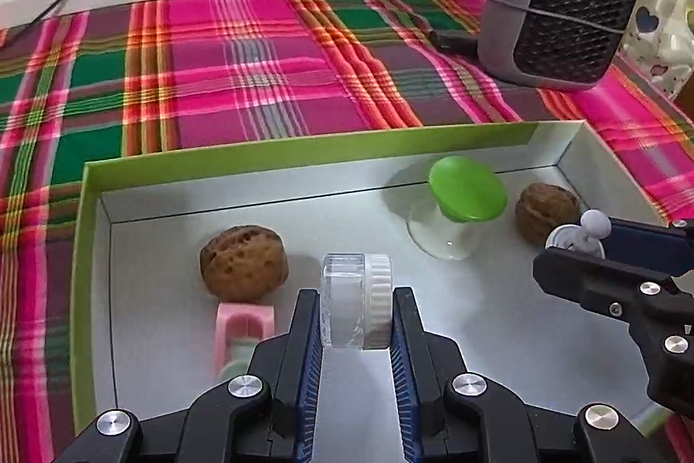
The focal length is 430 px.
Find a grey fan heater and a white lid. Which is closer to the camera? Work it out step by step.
Grey fan heater: pixel (557, 2), depth: about 23.8 cm
White lid: pixel (380, 301), depth: about 11.2 cm
Comparison: 11.2 < 23.8
Answer: white lid
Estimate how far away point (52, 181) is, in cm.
16.7
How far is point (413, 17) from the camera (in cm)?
34.0
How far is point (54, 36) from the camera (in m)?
0.25
